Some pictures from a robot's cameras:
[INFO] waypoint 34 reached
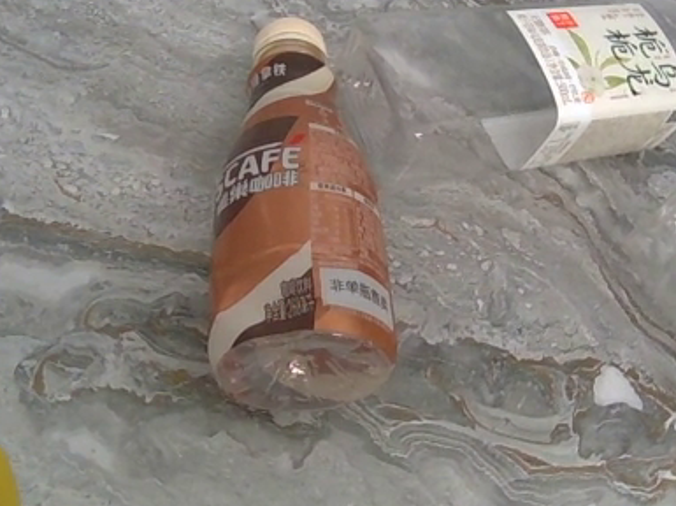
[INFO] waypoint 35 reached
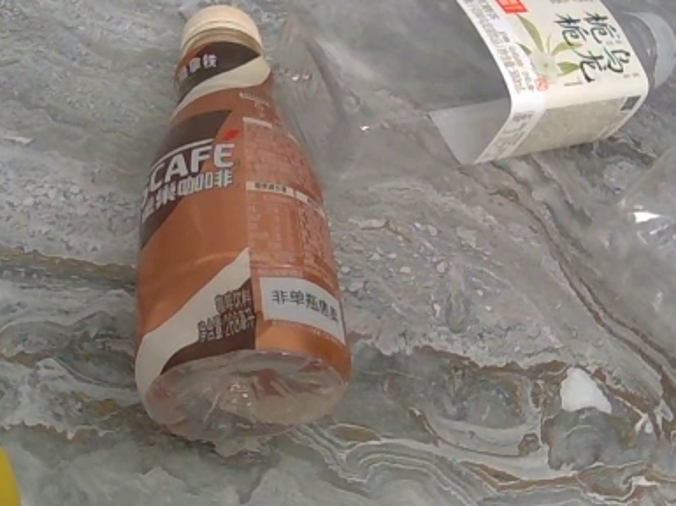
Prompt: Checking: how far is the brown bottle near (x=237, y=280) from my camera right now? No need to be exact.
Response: 0.18 meters

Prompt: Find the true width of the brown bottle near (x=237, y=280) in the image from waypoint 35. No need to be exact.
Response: 0.05 meters

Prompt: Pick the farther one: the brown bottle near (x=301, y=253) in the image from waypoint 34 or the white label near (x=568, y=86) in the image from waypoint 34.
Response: The white label

